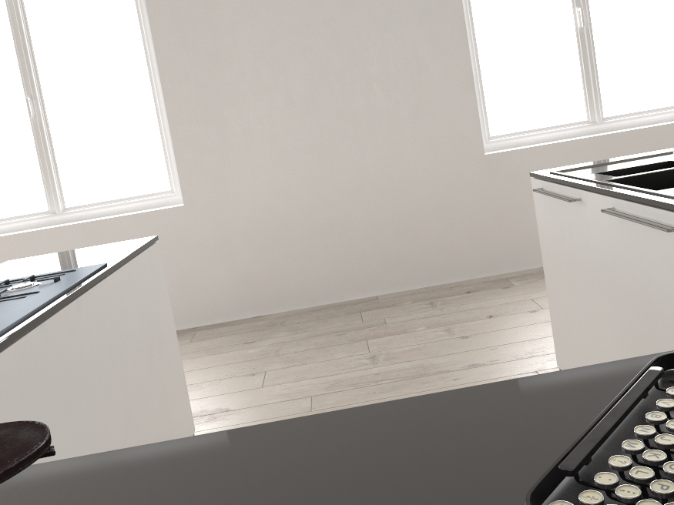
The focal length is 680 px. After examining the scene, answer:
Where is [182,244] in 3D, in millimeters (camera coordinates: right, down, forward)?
(-1033, -57, 4604)

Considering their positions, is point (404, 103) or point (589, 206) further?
point (404, 103)

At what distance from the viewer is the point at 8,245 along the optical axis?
457cm

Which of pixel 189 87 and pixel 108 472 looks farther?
pixel 189 87

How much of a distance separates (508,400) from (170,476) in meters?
0.34

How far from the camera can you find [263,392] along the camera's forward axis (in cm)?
331

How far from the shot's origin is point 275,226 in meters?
4.60

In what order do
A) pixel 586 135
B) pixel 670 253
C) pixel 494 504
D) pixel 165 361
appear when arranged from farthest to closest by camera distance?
1. pixel 586 135
2. pixel 165 361
3. pixel 670 253
4. pixel 494 504

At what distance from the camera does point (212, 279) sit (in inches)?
183

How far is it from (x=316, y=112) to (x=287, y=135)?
248 millimetres

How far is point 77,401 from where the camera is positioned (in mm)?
1682

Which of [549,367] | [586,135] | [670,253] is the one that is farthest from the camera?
[586,135]

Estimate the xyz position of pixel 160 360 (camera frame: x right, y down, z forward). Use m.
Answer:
(-0.61, 0.37, 2.42)

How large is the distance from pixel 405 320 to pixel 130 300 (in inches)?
83.7

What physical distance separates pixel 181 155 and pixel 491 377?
2548 millimetres

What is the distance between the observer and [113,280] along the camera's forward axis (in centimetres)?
205

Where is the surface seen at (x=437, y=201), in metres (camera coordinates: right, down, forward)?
(0.68, -0.35, 4.59)

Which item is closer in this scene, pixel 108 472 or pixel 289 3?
pixel 108 472

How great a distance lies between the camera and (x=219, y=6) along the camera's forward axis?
4.32 metres

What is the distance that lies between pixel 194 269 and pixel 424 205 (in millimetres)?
1606

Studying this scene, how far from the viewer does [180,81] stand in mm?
4404

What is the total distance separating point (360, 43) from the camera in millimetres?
4388

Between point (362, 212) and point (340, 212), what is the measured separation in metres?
0.15
